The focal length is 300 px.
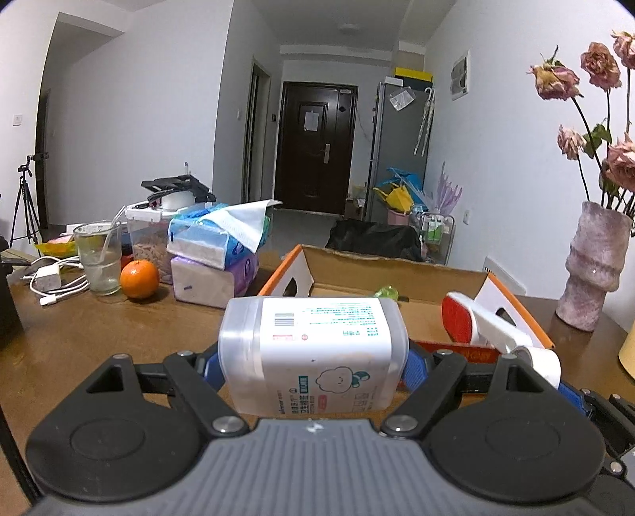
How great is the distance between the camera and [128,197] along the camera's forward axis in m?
2.609

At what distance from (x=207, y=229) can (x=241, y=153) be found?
3171mm

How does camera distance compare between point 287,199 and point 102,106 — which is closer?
point 102,106

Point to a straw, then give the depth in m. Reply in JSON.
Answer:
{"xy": [107, 240], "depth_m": 0.377}

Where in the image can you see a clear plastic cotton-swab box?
[314, 349]

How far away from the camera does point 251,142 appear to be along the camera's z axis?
11.784ft

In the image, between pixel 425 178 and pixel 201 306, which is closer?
pixel 201 306

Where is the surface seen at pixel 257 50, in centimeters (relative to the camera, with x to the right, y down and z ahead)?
(-71.0, -260.4, 286.6)

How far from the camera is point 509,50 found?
0.996 metres

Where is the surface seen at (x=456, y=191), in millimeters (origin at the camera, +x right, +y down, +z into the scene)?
(993, -523, 1895)

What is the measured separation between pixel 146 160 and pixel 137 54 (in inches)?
48.37

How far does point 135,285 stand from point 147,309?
3.9 centimetres

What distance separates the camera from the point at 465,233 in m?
1.691

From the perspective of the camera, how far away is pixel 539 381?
0.073 m

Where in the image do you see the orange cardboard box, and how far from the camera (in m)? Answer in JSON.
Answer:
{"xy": [397, 274], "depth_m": 0.472}

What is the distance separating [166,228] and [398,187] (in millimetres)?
2408

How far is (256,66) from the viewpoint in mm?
2998

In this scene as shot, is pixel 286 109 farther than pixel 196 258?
Yes

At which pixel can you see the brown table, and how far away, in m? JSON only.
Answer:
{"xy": [99, 330], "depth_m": 0.310}

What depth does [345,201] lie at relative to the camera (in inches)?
182.33

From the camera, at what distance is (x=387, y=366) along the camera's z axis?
4.74 inches
